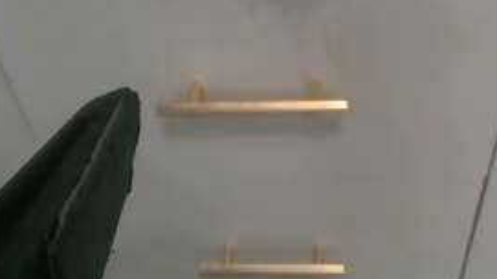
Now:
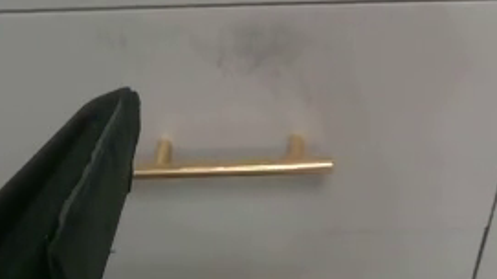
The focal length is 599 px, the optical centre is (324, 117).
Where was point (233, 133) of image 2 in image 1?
[259, 76]
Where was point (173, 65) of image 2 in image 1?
[209, 9]
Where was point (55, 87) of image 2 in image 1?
[105, 26]
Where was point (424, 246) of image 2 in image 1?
[428, 197]
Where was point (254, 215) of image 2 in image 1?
[273, 159]
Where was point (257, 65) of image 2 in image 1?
[284, 11]
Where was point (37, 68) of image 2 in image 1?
[90, 8]
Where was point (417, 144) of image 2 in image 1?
[424, 93]
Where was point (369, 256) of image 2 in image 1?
[377, 204]
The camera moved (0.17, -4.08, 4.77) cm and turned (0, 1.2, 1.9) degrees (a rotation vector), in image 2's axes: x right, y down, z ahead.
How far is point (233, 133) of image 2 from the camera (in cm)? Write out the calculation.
In image 1: (259, 76)
Lens distortion: small
Without the rotation = (259, 76) rotated by (0, -1.2, -1.9) degrees = (245, 78)
Disparity in y = 78 - 133 = -55 px
Pixels from centre = 78 - 117 = -39 px
Depth = (focal length · move down - pixels from centre · move ahead) / disparity = (599 · (-4.08) - (-39) · 4.77) / (-55) = (-2443.92 - (-186.03)) / (-55) = -2257.89 / (-55) = 41.1 cm
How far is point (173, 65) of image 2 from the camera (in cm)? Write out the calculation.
In image 1: (209, 9)
Lens distortion: small
Without the rotation = (209, 9) rotated by (0, -1.2, -1.9) degrees = (192, 13)
Disparity in y = 13 - 65 = -52 px
Pixels from centre = 13 - 117 = -104 px
Depth = (focal length · move down - pixels from centre · move ahead) / disparity = (599 · (-4.08) - (-104) · 4.77) / (-52) = (-2443.92 - (-496.08)) / (-52) = -1947.84 / (-52) = 37.5 cm
